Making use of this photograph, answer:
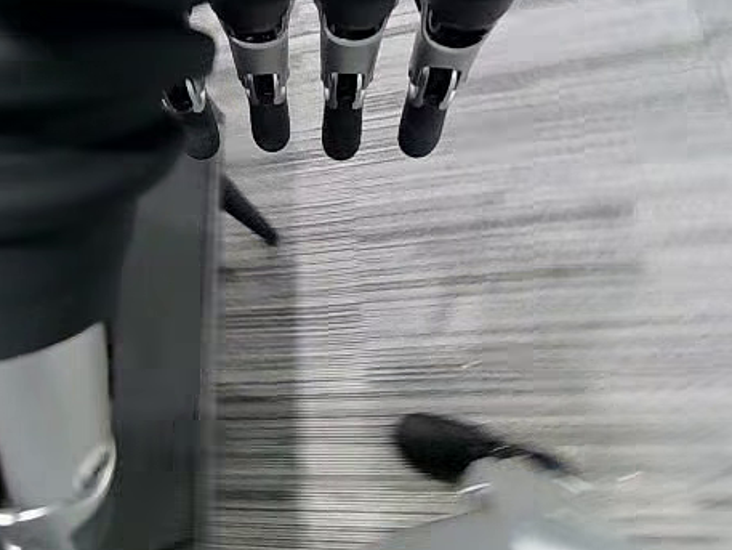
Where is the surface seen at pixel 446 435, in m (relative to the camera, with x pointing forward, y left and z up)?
(0.600, -0.088, -0.183)

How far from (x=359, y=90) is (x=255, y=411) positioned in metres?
0.60

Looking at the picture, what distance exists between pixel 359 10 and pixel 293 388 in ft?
2.04

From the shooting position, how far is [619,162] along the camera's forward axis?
67.5cm

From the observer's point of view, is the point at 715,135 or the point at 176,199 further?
the point at 715,135

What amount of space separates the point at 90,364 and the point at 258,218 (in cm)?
62.0

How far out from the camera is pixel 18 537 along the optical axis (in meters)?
0.08

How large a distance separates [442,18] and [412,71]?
40mm

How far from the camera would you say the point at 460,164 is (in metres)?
0.71

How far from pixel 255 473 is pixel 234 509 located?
0.05m

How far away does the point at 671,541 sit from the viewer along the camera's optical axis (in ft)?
1.88

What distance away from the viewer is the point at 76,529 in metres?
0.08

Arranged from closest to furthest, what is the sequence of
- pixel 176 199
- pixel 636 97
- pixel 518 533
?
pixel 518 533, pixel 176 199, pixel 636 97

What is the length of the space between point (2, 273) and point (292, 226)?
695mm

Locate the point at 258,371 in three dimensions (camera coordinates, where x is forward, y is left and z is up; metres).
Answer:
(0.700, 0.153, -0.135)

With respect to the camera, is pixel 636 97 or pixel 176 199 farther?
pixel 636 97

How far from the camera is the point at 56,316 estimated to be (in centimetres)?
6.2

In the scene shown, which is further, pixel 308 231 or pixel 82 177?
pixel 308 231

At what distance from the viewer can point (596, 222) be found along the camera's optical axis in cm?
66.2

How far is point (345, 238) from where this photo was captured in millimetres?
721

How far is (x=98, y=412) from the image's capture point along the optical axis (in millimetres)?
75

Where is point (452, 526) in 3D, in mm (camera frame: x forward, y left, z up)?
(315, -50, -150)

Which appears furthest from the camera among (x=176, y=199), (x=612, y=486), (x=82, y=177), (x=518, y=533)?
(x=612, y=486)
